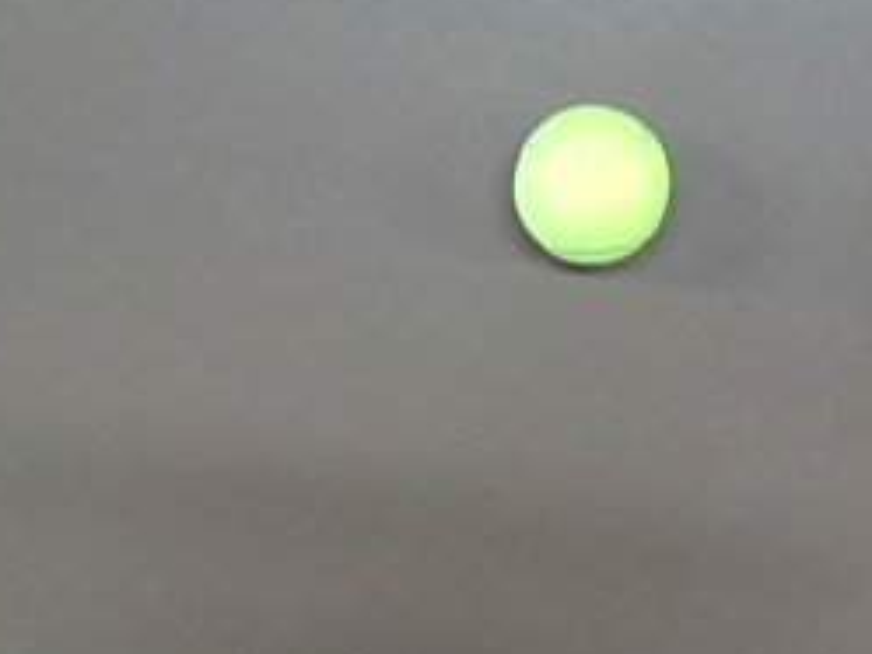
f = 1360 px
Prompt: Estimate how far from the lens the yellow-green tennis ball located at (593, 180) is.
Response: Roughly 0.557 metres

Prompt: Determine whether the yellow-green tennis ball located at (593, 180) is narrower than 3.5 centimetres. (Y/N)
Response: N

